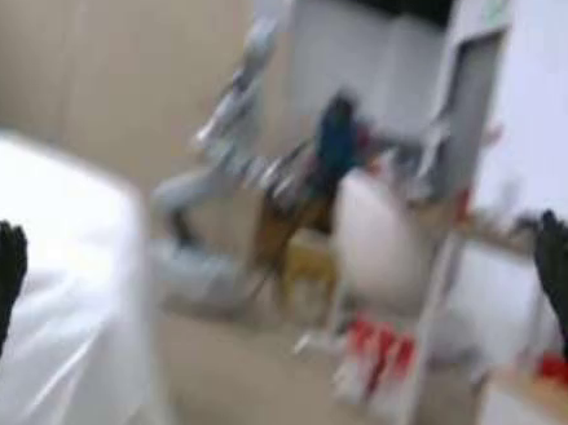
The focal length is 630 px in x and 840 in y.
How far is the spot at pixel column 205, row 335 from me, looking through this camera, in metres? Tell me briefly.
3.13 metres, roughly.
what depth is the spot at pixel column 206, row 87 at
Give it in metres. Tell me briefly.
Looks like 4.08 metres.
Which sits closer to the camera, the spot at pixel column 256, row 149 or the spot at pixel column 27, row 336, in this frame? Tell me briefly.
That's the spot at pixel column 27, row 336.
